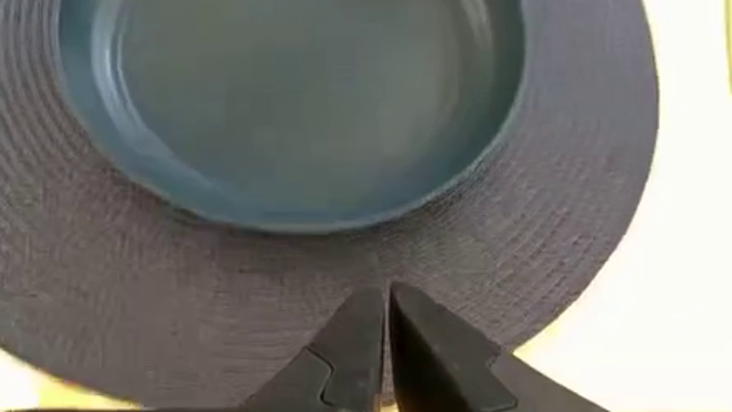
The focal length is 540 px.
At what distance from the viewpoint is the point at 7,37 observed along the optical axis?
0.784ft

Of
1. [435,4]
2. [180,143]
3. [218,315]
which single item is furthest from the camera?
[435,4]

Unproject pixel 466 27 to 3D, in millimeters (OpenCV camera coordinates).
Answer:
(49, -87, 267)

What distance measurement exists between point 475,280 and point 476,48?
0.11 metres

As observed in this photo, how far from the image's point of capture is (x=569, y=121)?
26.0cm

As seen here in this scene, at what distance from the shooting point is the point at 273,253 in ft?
0.71

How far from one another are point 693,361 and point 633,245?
5.1 centimetres

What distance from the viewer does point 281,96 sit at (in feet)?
0.80

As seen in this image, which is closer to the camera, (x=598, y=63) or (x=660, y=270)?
(x=660, y=270)

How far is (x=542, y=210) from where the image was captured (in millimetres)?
239

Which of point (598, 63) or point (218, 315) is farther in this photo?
point (598, 63)

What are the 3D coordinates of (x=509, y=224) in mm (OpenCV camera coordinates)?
(61, 8, 235)

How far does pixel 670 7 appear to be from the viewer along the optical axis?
0.30m

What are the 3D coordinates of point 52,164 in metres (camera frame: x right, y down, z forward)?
(-0.133, -0.018, 0.218)

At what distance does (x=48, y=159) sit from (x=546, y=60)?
236 mm

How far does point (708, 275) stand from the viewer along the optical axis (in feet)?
0.78

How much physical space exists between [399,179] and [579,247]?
0.271ft

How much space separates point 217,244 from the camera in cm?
21.4

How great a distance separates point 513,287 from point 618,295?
0.05m

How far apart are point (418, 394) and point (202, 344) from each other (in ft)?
0.46

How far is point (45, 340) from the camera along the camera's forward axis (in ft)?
0.63

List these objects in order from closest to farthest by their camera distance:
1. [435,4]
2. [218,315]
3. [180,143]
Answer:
[218,315] < [180,143] < [435,4]

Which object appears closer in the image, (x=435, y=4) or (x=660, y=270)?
(x=660, y=270)
